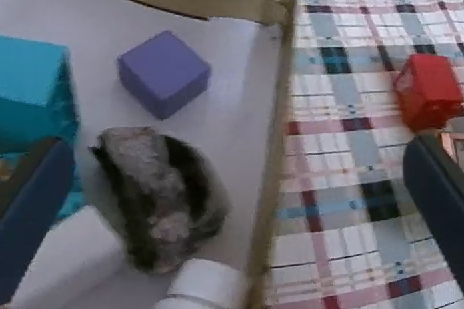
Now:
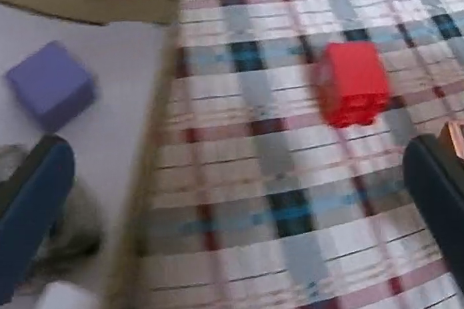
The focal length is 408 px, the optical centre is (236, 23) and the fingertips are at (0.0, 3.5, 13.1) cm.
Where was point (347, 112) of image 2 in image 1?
[425, 116]
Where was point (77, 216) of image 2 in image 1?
[213, 196]
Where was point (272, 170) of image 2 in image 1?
[363, 163]
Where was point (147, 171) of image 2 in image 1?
[278, 158]
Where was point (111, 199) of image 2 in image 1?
[240, 182]
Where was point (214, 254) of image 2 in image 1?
[319, 235]
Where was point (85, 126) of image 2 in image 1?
[198, 114]
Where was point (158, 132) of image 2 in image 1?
[280, 123]
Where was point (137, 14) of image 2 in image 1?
[241, 12]
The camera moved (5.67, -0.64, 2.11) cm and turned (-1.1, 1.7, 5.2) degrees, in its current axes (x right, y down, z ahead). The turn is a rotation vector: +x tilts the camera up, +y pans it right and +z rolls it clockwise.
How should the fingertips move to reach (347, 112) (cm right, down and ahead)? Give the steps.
Same point in image 1: (425, 116)
Lens distortion: too large to triangulate
Depth by eye ≈ 21.6 cm
Right of the camera ≈ 6.1 cm
Down from the camera ≈ 4.9 cm
From the fingertips = (right, down, depth) − fingertips = (6.1, 4.9, 21.6) − (0.0, 3.5, 13.1) = (6.1, 1.4, 8.5) cm
Would the fingertips close on that exact spot? no
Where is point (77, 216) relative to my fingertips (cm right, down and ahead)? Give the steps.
Same point in image 1: (213, 196)
Lens distortion: too large to triangulate
Depth by eye ≈ 14.2 cm
Right of the camera ≈ -6.4 cm
Down from the camera ≈ 7.8 cm
From the fingertips = (right, down, depth) − fingertips = (-6.4, 7.8, 14.2) − (0.0, 3.5, 13.1) = (-6.4, 4.3, 1.1) cm
Would the fingertips close on that exact spot? no
